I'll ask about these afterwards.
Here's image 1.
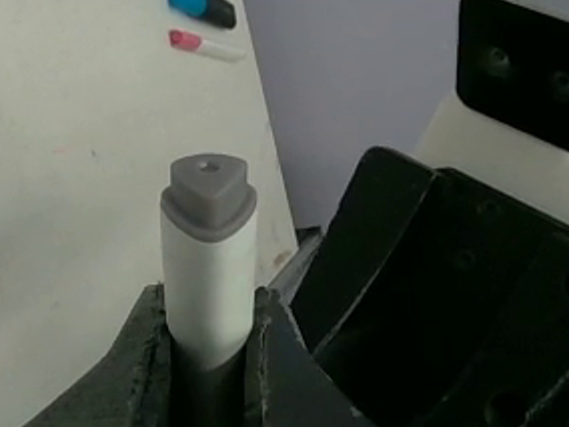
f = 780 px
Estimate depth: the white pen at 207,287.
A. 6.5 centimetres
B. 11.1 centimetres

B.

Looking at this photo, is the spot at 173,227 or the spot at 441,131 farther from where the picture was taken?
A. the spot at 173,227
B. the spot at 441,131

B.

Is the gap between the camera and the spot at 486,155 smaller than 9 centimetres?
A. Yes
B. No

B.

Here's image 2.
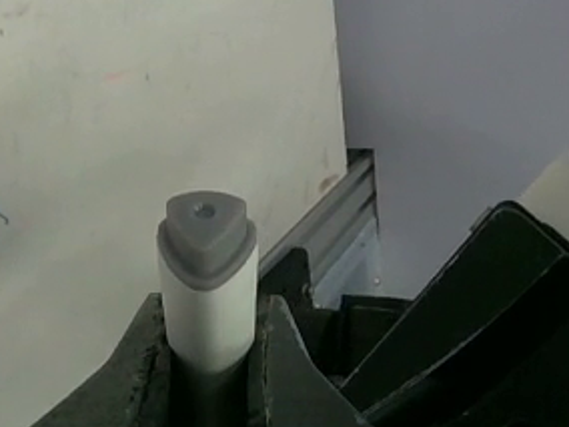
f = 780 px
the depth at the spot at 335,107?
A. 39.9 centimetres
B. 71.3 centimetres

B.

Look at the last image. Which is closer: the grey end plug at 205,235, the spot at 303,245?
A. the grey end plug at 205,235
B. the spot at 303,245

A.

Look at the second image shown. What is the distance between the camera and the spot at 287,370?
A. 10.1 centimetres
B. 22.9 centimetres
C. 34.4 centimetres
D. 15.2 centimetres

A.

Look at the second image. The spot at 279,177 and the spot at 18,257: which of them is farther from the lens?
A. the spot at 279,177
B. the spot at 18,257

A.

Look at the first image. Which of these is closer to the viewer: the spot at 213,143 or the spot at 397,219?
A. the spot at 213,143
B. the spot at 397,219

B.

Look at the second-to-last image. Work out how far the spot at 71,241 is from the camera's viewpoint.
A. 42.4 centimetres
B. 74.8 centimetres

A.

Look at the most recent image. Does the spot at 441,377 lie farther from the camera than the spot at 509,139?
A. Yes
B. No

B.

